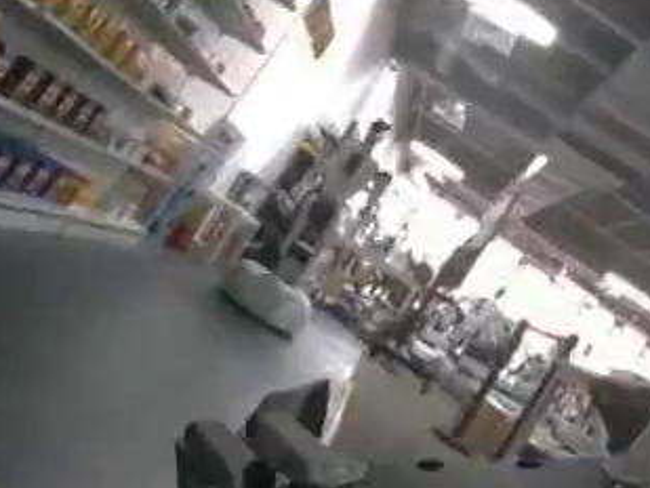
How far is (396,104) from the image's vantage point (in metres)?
9.061

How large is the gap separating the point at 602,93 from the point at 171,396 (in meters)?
5.057

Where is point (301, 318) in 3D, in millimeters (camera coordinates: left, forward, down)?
(149, 5183, 541)

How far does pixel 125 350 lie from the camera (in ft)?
8.225

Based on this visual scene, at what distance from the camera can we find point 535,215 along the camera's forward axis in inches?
350.82

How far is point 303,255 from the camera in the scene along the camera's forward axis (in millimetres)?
5450

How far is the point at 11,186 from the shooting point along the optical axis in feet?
9.766

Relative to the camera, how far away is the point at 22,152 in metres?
2.946

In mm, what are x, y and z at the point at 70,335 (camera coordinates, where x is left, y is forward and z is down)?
(768, 2288, 279)

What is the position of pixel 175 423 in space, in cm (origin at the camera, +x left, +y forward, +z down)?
(42.4, 212.7, 52.2)

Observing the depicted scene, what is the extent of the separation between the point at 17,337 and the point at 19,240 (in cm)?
113.3

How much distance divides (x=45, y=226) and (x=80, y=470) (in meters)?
2.108

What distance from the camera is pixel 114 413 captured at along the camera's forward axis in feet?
6.272

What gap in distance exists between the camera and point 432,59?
8.342 meters

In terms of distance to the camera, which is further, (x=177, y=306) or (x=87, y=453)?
(x=177, y=306)

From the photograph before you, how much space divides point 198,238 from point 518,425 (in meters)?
3.285

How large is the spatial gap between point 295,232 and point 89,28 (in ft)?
8.911

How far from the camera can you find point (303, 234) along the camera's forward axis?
5.324 metres

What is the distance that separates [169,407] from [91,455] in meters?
0.648
